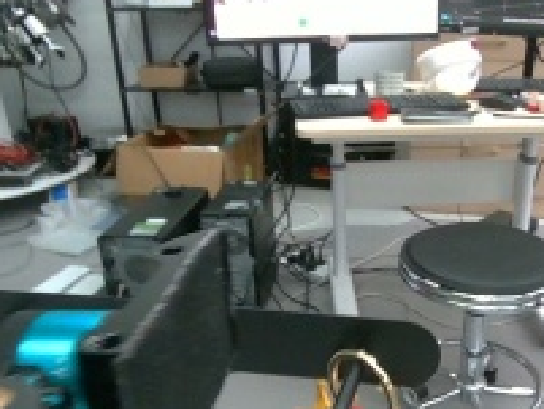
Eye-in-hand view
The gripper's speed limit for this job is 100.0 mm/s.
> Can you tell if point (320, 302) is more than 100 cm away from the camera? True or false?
True.
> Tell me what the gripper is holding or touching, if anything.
Possibly a gold-coloured ring; contact is unclear
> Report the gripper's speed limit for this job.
100.0 mm/s
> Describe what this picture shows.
A cluttered workspace with a desk holding a monitor and keyboards, a round black stool, computer towers and a cardboard box on the floor, and black and blue gripper parts in the foreground.
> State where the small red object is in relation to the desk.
The small red object is on the desk, next to the keyboards.
